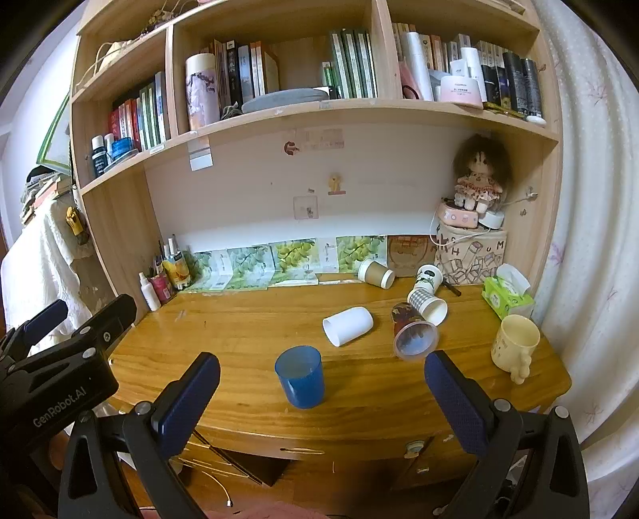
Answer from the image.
Operator: Compared with the brown paper cup near x=375, y=272, is the green tissue pack near x=505, y=295 farther from the camera? Return JSON.
Robot: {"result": false}
Operator: Compared with the blue cup near x=300, y=376, is the checked cup near x=426, y=303 farther from the camera? Return JSON.
Robot: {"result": true}
Operator: Compared with pixel x=167, y=257, is the white cup near x=347, y=325 farther from the camera? Return JSON.
Robot: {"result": false}
